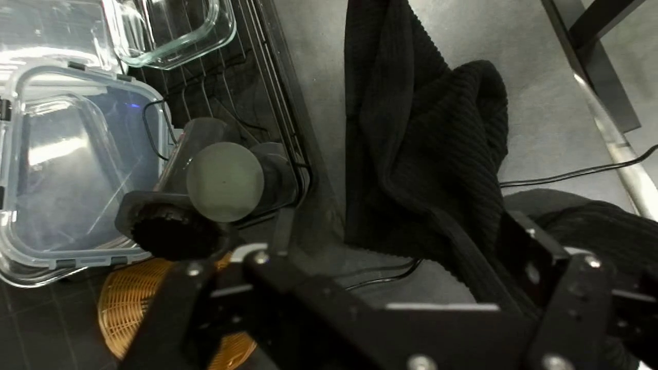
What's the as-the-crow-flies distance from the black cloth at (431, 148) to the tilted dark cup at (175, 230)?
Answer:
23.6cm
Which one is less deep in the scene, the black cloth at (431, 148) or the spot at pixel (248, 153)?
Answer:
the spot at pixel (248, 153)
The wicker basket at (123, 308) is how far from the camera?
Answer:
48.6cm
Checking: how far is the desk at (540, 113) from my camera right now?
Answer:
38.1cm
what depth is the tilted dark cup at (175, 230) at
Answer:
30.8cm
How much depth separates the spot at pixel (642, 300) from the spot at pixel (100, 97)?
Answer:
29.8cm
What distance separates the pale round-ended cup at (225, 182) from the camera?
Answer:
27.6cm
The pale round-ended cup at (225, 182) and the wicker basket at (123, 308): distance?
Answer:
32.5cm
